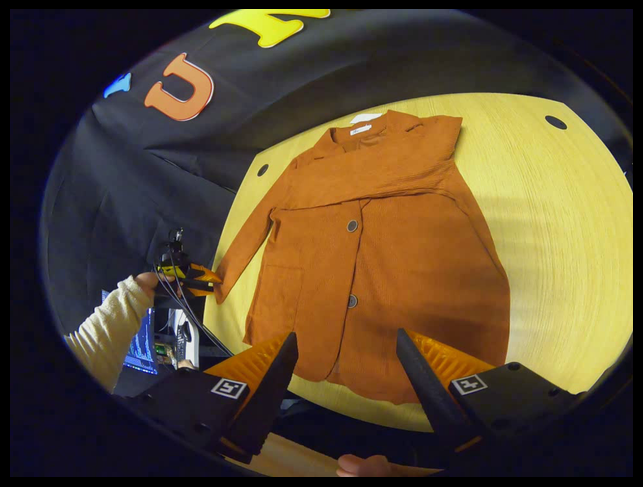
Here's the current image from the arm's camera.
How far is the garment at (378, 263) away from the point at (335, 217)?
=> That's roughly 128 millimeters.
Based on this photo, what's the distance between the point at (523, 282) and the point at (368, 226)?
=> About 249 millimeters, straight-line.
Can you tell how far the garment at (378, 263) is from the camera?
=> Depth: 295 millimeters.
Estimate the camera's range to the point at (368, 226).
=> About 326 millimeters from the camera.
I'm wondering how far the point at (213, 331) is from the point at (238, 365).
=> roughly 593 millimeters
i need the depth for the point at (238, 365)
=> The point at (238, 365) sits about 93 millimeters away.
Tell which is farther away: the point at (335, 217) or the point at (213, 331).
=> It's the point at (213, 331).
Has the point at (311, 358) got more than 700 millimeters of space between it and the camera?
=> no
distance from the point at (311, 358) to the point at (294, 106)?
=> roughly 682 millimeters
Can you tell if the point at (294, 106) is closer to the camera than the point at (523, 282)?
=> no
